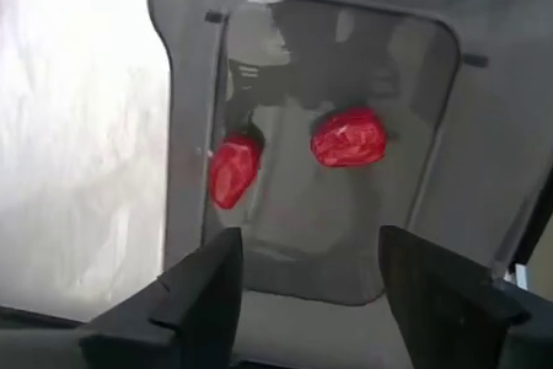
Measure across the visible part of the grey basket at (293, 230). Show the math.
Real span ≈ 21.1 cm
Edge pixels: (170, 131), (537, 196)
Apparent span = sqrt((537 - 170)^2 + (196 - 131)^2) = 373 px
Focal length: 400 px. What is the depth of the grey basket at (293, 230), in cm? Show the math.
Distance from the camera = focal length * real span / apparent span = 400 * 21.1 / 373 = 22.6 cm
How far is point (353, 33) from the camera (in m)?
0.197
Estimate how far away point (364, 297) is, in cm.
25.1
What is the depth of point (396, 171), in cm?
22.1
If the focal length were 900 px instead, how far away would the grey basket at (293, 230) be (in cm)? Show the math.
Distance from the camera = focal length * real span / apparent span = 900 * 21.1 / 373 = 50.9 cm
